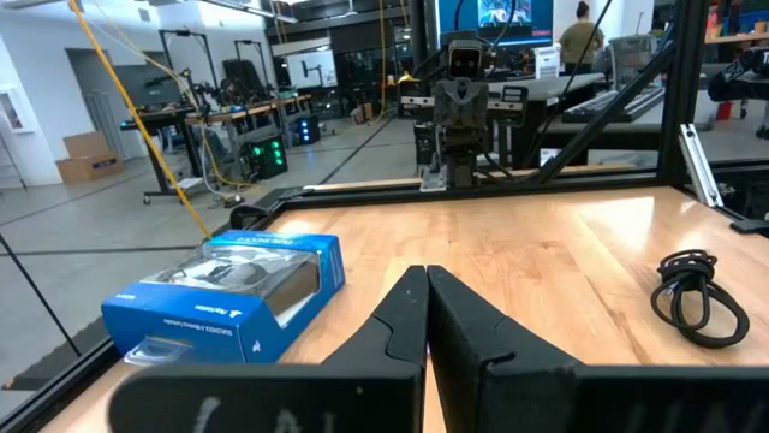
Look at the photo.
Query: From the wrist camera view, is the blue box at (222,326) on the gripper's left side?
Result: yes
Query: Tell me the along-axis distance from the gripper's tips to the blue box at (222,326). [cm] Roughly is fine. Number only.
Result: 18
